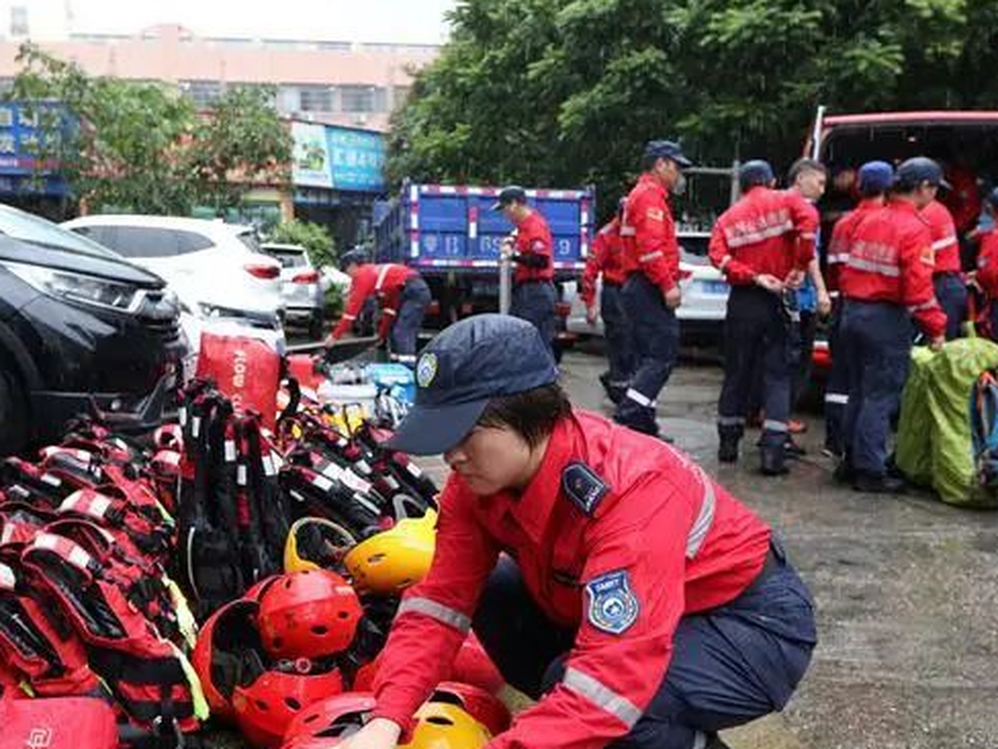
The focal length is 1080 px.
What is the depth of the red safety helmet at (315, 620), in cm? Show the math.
Endpoints: (255, 614), (363, 614)
True span ≈ 28.5 cm
Apparent span = 363 − 255 = 108 px
Distance = focal length × true span ÷ apparent span = 1080 × 28.5 ÷ 108 = 285.0 cm
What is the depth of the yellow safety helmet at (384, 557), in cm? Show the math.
Endpoints: (344, 567), (436, 519)
True span ≈ 31.6 cm
Apparent span = √((436 − 344)² + (567 − 519)²) = 104 px
Distance = focal length × true span ÷ apparent span = 1080 × 31.6 ÷ 104 = 328.2 cm
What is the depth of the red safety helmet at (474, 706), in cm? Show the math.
Endpoints: (438, 685), (510, 722)
True span ≈ 18.3 cm
Apparent span = √((510 − 438)² + (722 − 685)²) = 81 px
Distance = focal length × true span ÷ apparent span = 1080 × 18.3 ÷ 81 = 244.0 cm
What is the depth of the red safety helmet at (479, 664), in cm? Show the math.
Endpoints: (450, 669), (505, 685)
True span ≈ 15.1 cm
Apparent span = √((505 − 450)² + (685 − 669)²) = 57 px
Distance = focal length × true span ÷ apparent span = 1080 × 15.1 ÷ 57 = 286.1 cm
